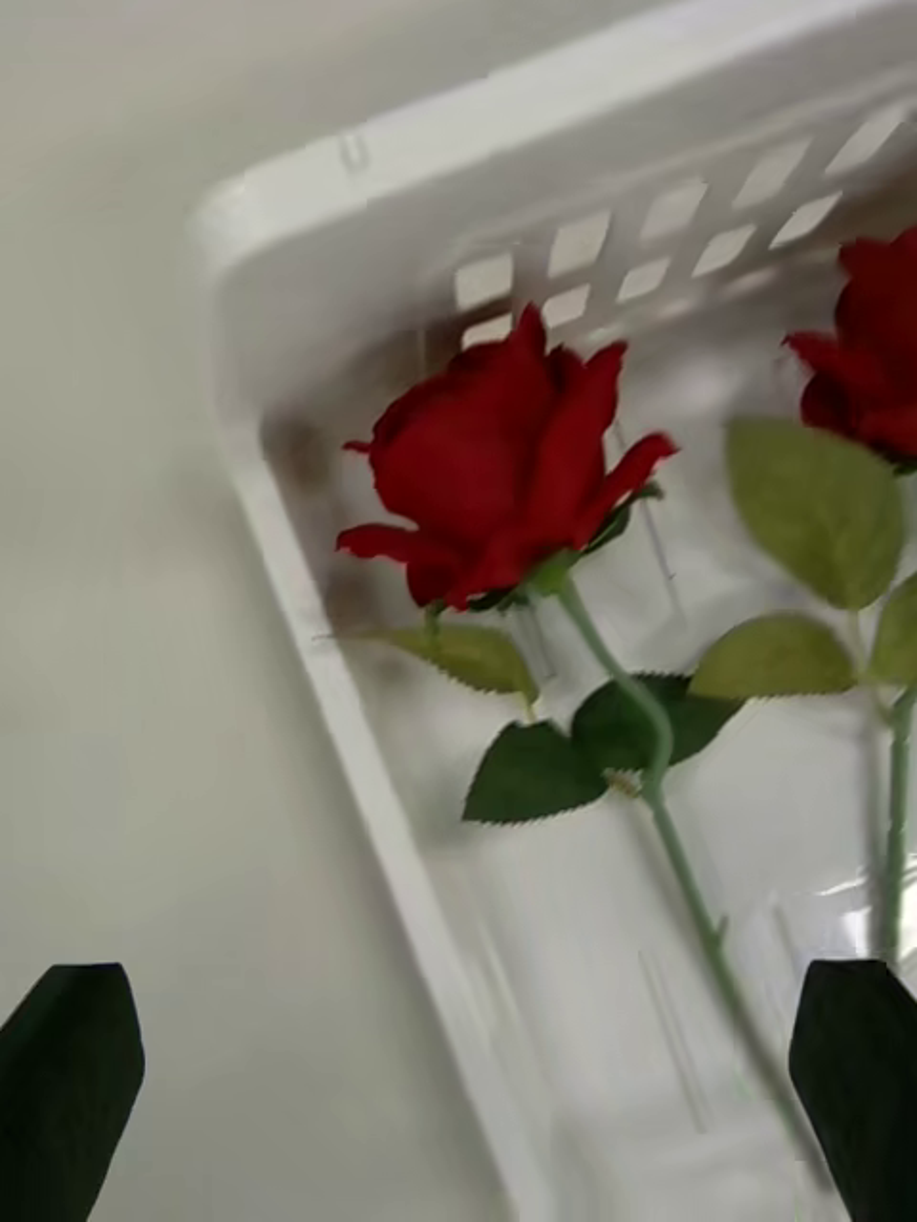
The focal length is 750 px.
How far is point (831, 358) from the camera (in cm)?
22.6
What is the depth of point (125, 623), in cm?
27.0
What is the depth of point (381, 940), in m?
0.28
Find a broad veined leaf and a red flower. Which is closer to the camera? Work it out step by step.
Broad veined leaf: pixel (839, 520), depth: about 22.5 cm
Red flower: pixel (495, 464), depth: about 18.2 cm
Comparison: 18.2 < 22.5
Closer to the camera: red flower
